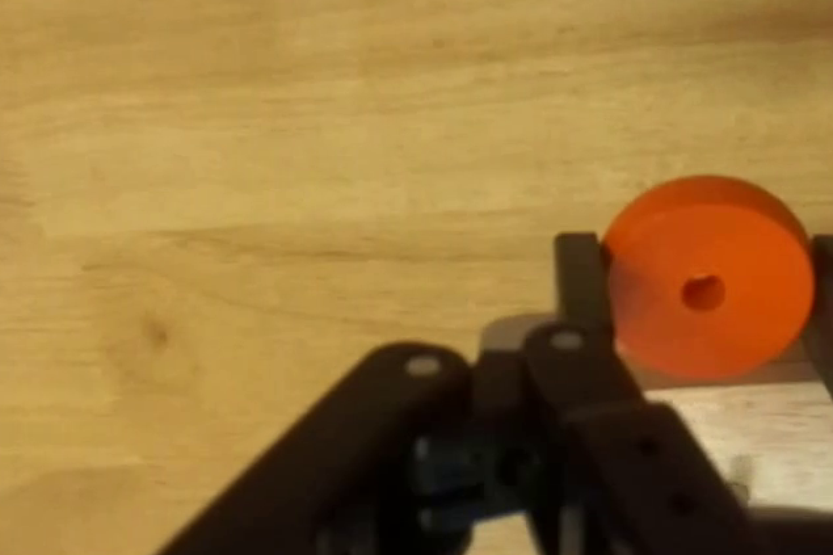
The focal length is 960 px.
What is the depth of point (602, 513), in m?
0.090
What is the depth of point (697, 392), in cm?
22.0
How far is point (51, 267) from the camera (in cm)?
29.8
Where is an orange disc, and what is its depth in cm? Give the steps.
Location: (710, 257)
Edges: (694, 177), (726, 377)
Size in the image = sqrt((726 - 694)**2 + (377 - 177)**2) = 203 px
Real size ~ 3.5 cm
Depth = focal length * real size / size in the image = 960 * 3.5 / 203 = 16.6 cm
